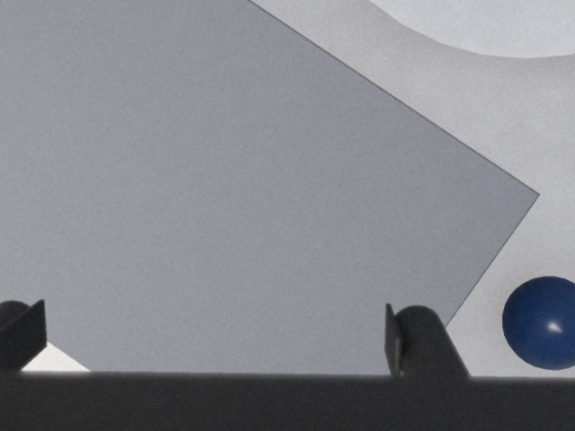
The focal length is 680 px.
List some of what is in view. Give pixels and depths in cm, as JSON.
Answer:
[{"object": "box", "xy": [195, 187], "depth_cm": 25.4}, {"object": "ball", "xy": [551, 323], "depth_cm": 26.8}]

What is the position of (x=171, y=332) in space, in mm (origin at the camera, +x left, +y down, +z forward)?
(44, 45, 259)

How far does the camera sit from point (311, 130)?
24.9cm

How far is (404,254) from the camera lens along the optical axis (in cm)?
24.8

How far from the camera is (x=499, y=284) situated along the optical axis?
1.008ft

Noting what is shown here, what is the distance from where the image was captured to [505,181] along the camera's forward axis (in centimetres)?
24.3

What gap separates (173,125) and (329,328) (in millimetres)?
95

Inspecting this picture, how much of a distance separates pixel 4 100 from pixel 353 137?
13.3 centimetres

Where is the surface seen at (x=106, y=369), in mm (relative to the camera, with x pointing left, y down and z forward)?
(69, 59, 263)

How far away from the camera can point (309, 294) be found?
0.253 m

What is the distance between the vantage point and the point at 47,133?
0.849 ft

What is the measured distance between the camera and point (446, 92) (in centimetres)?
30.4

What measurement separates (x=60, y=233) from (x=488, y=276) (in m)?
0.185

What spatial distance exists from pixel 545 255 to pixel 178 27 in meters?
0.188

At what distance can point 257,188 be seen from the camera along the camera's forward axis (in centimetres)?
25.2
